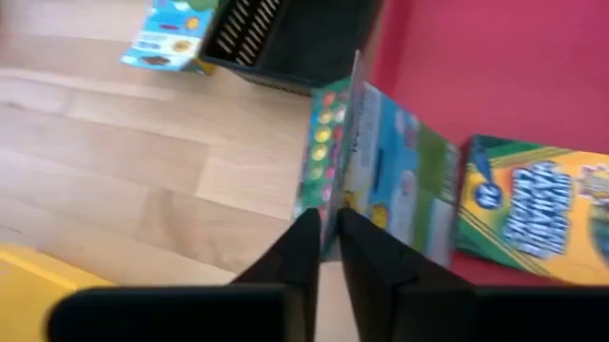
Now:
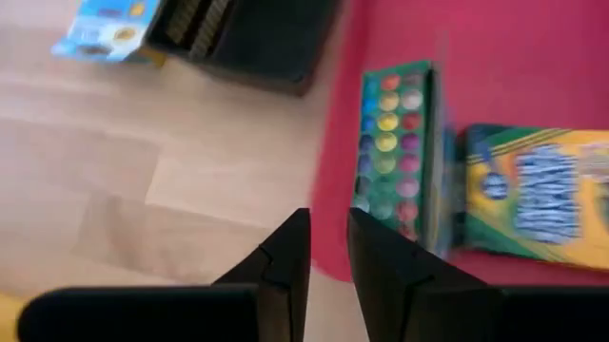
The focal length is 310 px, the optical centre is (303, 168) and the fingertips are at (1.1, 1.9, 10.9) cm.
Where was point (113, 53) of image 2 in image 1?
[171, 63]
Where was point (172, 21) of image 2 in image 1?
[224, 31]
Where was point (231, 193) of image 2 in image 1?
[270, 190]
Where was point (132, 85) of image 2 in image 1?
[187, 90]
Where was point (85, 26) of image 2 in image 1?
[148, 38]
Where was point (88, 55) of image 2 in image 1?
[149, 65]
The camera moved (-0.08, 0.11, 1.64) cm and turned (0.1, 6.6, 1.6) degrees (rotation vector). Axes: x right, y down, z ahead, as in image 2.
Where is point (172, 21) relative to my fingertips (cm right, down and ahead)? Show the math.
Same point in image 1: (224, 31)
Lens distortion: small, but the shift is too small to rely on once the turn is undone
Estimated depth ~ 21.0 cm
Right of the camera = (x - centre x) * depth / focal length = (172 - 303) * 21.0 / 310 = -8.9 cm
Down from the camera = (y - centre y) * depth / focal length = (21 - 168) * 21.0 / 310 = -10.0 cm
From the fingertips = (right, down, depth) - fingertips = (-8.9, -10.0, 21.0) - (1.1, 1.9, 10.9) = (-10.0, -11.9, 10.1) cm
Is that point where the fingertips would close? no
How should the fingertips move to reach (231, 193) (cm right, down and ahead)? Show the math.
Same point in image 1: (270, 190)
Lens distortion: small
Corrected for the turn = (270, 190) rotated by (-0.1, -6.6, -1.6) degrees = (234, 192)
Disparity in x = 234 - 231 = 3 px, too small to triangulate
Estimated depth ~ 21.9 cm
Right of the camera = (x - centre x) * depth / focal length = (231 - 303) * 21.9 / 310 = -5.1 cm
Down from the camera = (y - centre y) * depth / focal length = (193 - 168) * 21.9 / 310 = 1.8 cm
From the fingertips = (right, down, depth) - fingertips = (-5.1, 1.8, 21.9) - (1.1, 1.9, 10.9) = (-6.2, -0.1, 11.0) cm
Is that point where the fingertips would close? no
